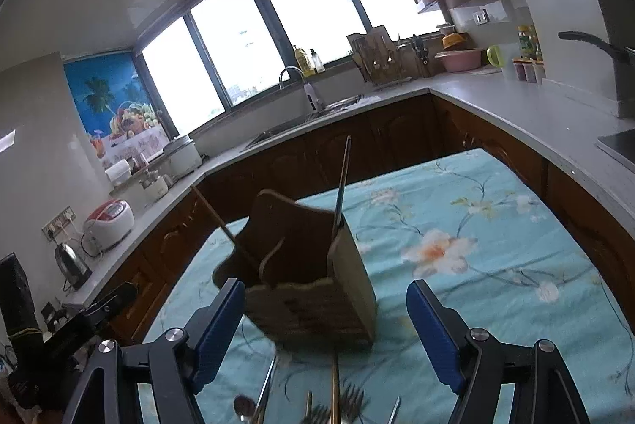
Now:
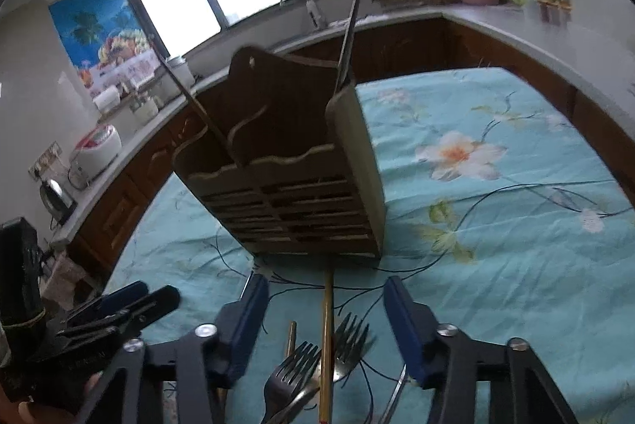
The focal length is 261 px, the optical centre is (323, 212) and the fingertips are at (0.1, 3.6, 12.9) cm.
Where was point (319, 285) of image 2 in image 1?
[328, 364]
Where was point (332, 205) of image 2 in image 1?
[334, 313]
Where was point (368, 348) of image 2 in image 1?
[364, 407]
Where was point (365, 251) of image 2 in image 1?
[361, 339]
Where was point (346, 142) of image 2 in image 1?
[341, 277]
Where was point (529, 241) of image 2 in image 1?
[487, 321]
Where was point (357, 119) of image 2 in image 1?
[350, 254]
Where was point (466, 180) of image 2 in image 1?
[441, 276]
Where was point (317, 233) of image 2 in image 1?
[324, 329]
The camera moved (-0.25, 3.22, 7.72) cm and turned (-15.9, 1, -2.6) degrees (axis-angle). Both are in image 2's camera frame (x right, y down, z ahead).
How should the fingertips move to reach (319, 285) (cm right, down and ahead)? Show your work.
Match in image 1: (328, 364)
Lens distortion: too large to triangulate
Depth by eye ≈ 20.6 cm
Right of the camera ≈ -0.3 cm
Down from the camera ≈ 6.0 cm
Offset = (right, down, depth) − fingertips = (-0.3, 6.0, 20.6) − (0.1, 3.6, 12.9) = (-0.4, 2.4, 7.7) cm
Between the fingers? no
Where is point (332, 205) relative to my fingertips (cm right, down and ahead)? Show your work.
Match in image 1: (334, 313)
Lens distortion: too large to triangulate
Depth by eye ≈ 17.0 cm
Right of the camera = (x − centre x) × depth ÷ focal length = (332 − 323) × 17.0 ÷ 261 = 0.6 cm
Down from the camera = (y − centre y) × depth ÷ focal length = (205 − 212) × 17.0 ÷ 261 = -0.5 cm
Offset = (right, down, depth) − fingertips = (0.6, -0.5, 17.0) − (0.1, 3.6, 12.9) = (0.5, -4.1, 4.1) cm
Between the fingers? no
